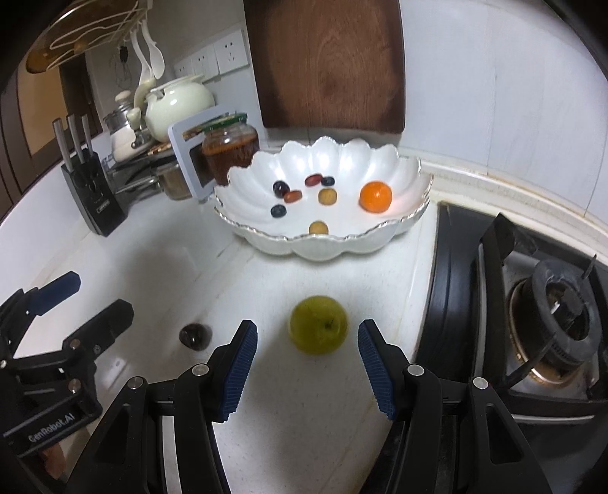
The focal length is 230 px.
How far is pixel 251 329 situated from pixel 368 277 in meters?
0.16

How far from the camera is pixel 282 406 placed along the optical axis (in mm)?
158

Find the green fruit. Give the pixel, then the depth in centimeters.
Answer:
(318, 330), 16.4 centimeters

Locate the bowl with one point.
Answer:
[384, 243]

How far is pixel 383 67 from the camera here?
0.779 feet

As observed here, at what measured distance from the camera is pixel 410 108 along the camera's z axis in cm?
29.2

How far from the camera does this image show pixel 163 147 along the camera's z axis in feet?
1.20

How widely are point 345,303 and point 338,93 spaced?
1.043 feet

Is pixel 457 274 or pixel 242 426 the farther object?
pixel 457 274

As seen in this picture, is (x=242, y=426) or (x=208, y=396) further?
(x=242, y=426)

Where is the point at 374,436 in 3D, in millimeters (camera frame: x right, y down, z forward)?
(49, 128, 131)

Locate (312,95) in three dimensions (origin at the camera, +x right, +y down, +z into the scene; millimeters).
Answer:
(8, -278, 322)

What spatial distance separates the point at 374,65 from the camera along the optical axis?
24.2 cm

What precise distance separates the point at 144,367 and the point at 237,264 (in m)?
0.17

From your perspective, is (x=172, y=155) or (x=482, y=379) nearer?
(x=482, y=379)

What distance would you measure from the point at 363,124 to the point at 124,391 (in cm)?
40.6

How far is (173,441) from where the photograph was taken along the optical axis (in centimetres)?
13.3

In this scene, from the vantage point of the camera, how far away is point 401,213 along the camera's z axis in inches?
10.88

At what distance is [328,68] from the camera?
0.28 metres
